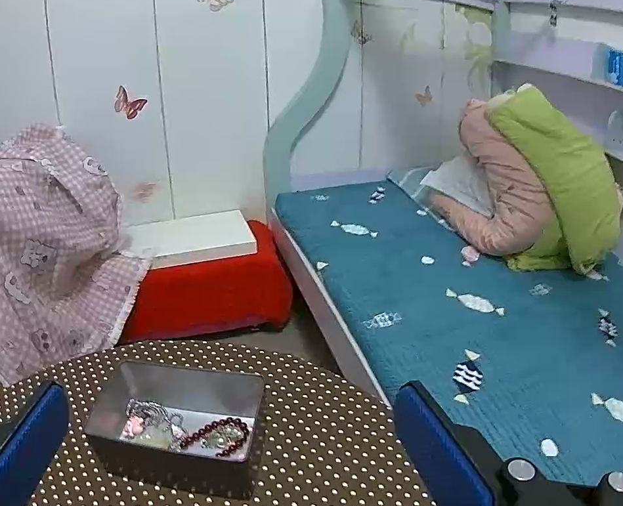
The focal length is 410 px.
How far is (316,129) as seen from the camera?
62.18 inches

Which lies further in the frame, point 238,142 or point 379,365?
point 238,142

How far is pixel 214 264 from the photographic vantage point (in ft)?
4.38

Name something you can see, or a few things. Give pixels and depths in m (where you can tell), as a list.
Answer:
- silver chain [148, 411]
- dark red bead bracelet [221, 434]
- open tin box [175, 438]: 0.349 m

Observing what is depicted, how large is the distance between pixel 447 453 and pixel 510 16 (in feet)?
6.92

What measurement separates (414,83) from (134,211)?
51.08 inches

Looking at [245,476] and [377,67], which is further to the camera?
[377,67]

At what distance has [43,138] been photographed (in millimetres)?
1098

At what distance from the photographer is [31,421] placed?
74mm

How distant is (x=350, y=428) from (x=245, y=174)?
1.34 metres

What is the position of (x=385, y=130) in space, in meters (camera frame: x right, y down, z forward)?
(0.333, -0.521, 1.679)

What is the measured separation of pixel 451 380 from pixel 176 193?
1.22 metres

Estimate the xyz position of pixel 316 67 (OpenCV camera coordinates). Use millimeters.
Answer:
(45, -715, 1458)

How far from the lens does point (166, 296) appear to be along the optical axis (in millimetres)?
1311

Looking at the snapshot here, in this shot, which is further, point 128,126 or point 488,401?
point 128,126

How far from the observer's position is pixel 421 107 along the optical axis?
167.9 centimetres

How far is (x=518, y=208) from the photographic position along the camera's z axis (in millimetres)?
1130

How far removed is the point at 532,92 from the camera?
3.795ft
